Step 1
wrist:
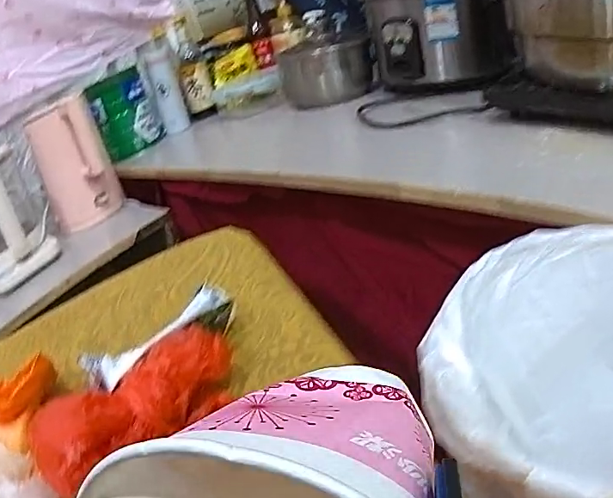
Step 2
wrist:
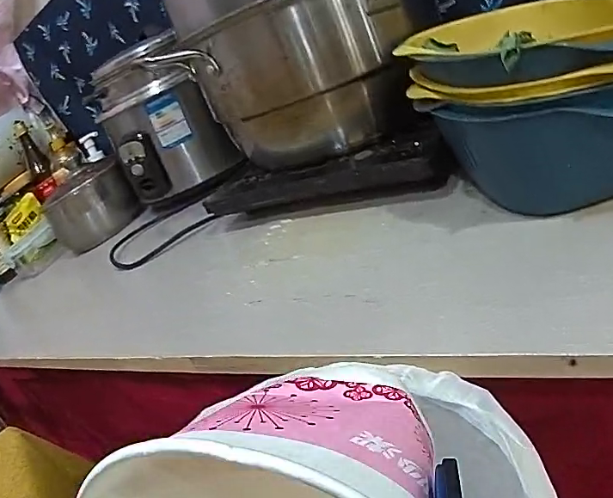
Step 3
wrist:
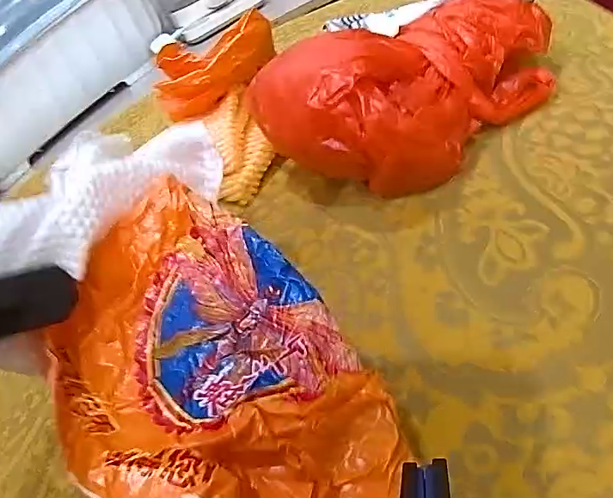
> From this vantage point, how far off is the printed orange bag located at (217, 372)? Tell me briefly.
I'd say 0.135 m.
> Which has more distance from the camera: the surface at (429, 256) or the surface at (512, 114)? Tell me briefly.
The surface at (512, 114) sits farther back.
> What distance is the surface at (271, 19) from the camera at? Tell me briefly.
0.697 m or so.
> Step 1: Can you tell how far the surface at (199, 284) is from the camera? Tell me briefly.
Looks like 0.541 m.
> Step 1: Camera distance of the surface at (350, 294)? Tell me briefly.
Its depth is about 0.855 m.
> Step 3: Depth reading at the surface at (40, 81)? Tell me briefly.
Roughly 0.707 m.
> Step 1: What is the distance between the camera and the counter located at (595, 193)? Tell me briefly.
The counter located at (595, 193) sits about 0.425 m away.
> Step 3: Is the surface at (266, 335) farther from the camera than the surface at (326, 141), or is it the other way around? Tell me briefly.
It would be the surface at (326, 141).
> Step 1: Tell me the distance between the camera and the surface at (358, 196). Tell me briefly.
That's 0.734 m.
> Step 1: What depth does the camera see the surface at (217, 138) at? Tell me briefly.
I'd say 0.972 m.
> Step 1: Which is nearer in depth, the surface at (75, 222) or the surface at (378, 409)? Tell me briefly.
The surface at (378, 409).
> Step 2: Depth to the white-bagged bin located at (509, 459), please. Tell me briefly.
Its depth is about 0.221 m.
